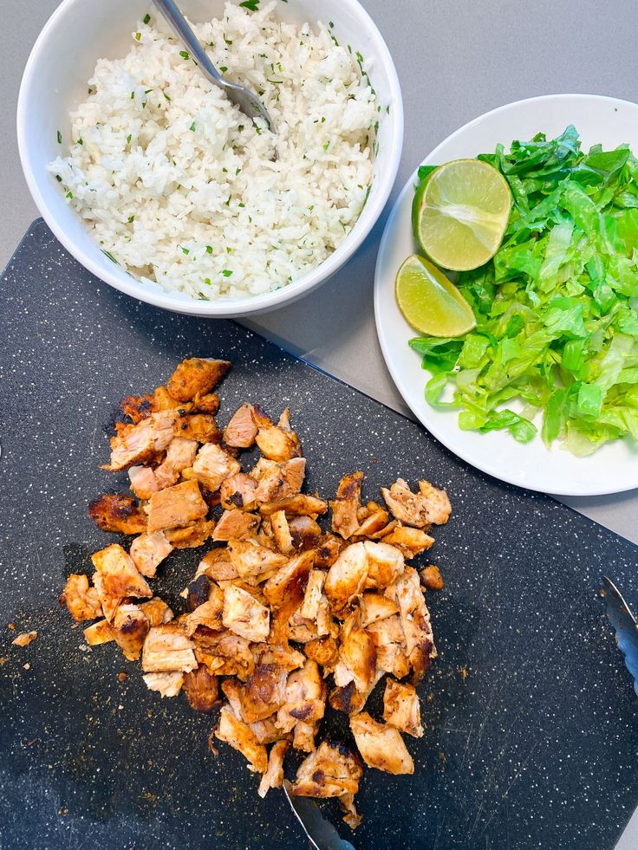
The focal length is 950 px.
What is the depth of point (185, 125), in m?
0.407
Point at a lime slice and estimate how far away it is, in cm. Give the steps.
Position in the image: (461, 214)
Endpoints: (445, 268), (478, 159)
Size in pixels = sqrt((478 - 445)^2 + (268 - 159)^2) = 114 px
Real size ≈ 5.1 cm
Depth = focal length * real size / size in pixels = 950 * 5.1 / 114 = 42.5 cm
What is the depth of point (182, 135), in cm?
40.9
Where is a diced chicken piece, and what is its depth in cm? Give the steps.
Position in the image: (355, 654)
Endpoints: (354, 610), (357, 690)
Size in pixels = sqrt((357 - 354)^2 + (690 - 610)^2) = 80 px
Real size ≈ 3.6 cm
Depth = focal length * real size / size in pixels = 950 * 3.6 / 80 = 42.8 cm
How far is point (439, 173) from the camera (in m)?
0.425
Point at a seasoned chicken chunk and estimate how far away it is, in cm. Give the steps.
Position in the image: (328, 772)
Endpoints: (292, 787), (360, 759)
Size in pixels = sqrt((360 - 292)^2 + (787 - 759)^2) = 74 px
Real size ≈ 3.4 cm
Depth = focal length * real size / size in pixels = 950 * 3.4 / 74 = 43.6 cm
